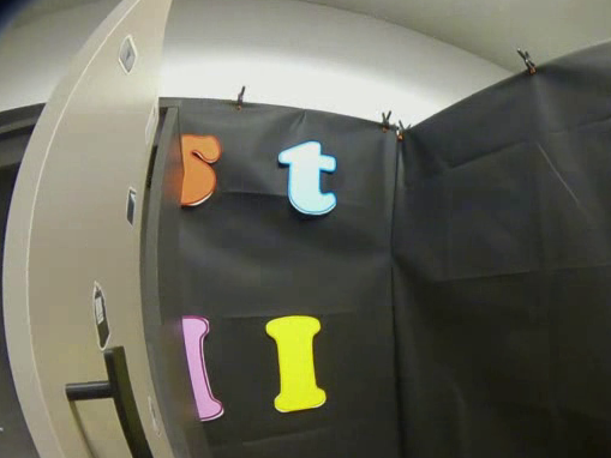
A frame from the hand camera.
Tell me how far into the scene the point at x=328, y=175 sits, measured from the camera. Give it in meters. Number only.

1.24

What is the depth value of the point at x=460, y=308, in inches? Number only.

36

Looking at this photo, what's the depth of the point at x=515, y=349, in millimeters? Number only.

703

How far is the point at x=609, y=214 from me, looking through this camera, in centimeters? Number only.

54

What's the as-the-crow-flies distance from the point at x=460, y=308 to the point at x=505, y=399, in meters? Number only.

0.30

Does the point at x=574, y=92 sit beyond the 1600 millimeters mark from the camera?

No.

